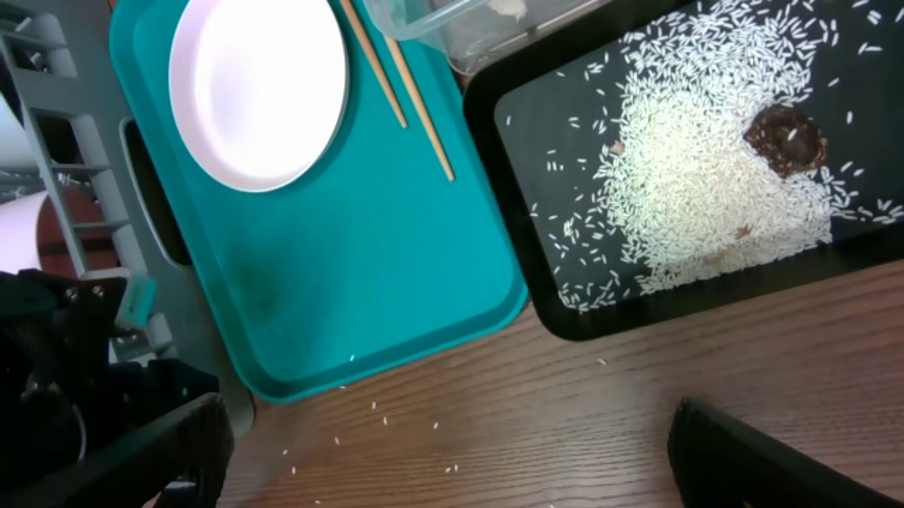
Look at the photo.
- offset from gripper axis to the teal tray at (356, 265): 7.9cm left / 10.1cm down.
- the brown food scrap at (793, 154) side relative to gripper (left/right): Right.
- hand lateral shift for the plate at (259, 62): 16.6cm left.
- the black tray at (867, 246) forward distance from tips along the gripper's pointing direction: 16.4cm.
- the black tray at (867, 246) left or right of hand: Right.
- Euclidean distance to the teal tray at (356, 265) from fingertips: 30.5cm.
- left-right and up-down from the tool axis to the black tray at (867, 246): 23.6cm right / 3.2cm down.
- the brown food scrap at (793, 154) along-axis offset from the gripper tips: 18.7cm.
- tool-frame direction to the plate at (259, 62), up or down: Up.
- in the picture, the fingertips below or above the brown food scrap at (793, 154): Below.
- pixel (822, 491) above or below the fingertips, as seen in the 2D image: Below.
